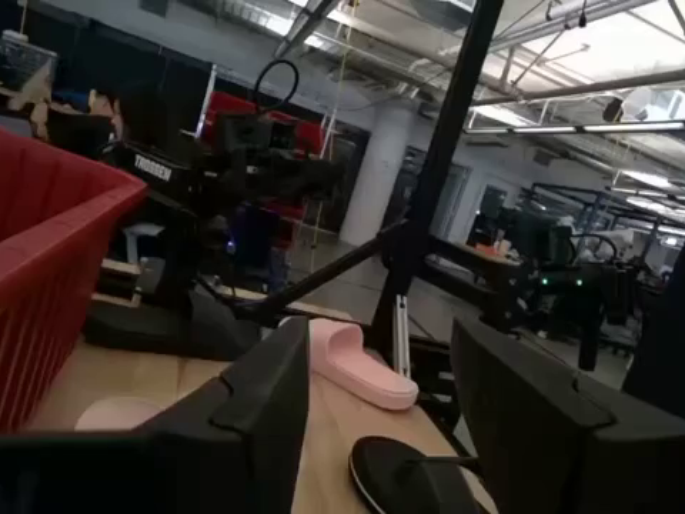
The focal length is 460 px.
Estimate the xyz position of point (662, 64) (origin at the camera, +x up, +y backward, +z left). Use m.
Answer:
(2.132, -5.110, -3.559)

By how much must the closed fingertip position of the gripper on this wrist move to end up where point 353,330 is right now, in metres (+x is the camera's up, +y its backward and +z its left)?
(-0.093, -0.604, -0.007)

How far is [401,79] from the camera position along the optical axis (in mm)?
6244

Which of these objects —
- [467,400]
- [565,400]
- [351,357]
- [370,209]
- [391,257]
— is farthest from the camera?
[370,209]

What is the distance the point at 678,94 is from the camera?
211.18 inches

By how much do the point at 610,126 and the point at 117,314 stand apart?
21.872 feet

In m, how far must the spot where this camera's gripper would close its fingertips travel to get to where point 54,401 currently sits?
0.408

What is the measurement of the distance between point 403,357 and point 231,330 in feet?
0.908

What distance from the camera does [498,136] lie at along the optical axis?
6.168 meters

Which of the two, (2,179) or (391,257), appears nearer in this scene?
(2,179)

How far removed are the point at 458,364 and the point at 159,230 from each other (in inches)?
27.09

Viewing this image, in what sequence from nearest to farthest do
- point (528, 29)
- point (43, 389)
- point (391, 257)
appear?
point (43, 389), point (391, 257), point (528, 29)

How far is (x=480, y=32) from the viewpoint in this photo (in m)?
0.752

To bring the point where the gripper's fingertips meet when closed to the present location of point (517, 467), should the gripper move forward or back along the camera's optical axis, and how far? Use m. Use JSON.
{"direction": "back", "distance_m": 0.034}

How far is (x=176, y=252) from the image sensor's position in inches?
27.94

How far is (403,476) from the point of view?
1.383 ft

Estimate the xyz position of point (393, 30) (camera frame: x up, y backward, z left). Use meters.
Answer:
(2.821, -5.767, -0.632)

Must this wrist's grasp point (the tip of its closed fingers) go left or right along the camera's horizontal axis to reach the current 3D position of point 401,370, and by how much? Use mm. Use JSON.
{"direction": "right", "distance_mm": 85}

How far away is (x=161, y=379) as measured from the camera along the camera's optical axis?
489 mm

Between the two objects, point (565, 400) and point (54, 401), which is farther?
point (54, 401)

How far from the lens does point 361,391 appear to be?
0.614 metres

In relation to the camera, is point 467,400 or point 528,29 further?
point 528,29

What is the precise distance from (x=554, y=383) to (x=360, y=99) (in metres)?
6.495

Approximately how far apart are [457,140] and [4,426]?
706 millimetres

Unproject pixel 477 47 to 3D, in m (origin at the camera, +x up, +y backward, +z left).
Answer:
(0.342, -0.757, -0.221)

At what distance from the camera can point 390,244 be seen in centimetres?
81.9

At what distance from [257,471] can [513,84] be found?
272.06 inches
